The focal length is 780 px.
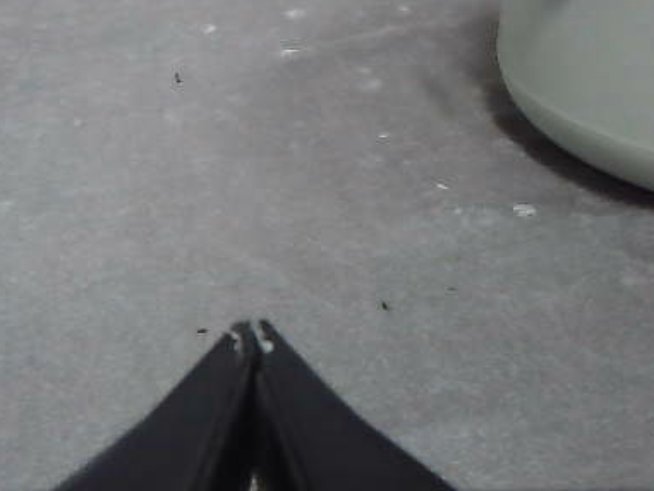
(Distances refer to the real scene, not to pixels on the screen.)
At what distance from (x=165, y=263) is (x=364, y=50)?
0.237m

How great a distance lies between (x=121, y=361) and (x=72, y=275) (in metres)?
0.063

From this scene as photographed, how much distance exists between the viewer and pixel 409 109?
1.445 feet

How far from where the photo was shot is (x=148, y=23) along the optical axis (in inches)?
22.91

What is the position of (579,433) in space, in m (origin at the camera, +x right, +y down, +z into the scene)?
(0.079, 0.059, 0.260)

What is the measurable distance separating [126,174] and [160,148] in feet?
0.096

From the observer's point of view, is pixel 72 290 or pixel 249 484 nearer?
pixel 249 484

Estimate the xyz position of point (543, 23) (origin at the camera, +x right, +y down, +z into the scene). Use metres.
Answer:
(0.093, -0.096, 0.341)

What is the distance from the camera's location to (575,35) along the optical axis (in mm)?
326

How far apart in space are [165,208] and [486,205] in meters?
0.151

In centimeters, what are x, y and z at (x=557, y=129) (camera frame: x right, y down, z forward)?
(10.2, -5.2, 35.7)

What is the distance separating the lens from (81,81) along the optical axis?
504mm

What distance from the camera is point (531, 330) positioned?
0.297 m

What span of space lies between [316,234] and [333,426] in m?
0.258

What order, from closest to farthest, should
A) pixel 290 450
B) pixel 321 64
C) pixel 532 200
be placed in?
pixel 290 450 → pixel 532 200 → pixel 321 64

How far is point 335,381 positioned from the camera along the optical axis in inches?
11.11

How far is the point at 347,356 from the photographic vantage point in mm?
292

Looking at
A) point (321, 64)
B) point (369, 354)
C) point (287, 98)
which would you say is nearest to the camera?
point (369, 354)

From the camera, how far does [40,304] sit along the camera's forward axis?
325 millimetres

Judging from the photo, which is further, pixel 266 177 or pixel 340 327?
pixel 266 177

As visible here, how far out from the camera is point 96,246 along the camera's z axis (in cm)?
35.5

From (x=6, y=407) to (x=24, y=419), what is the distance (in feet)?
0.036

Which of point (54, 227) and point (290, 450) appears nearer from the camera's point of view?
point (290, 450)
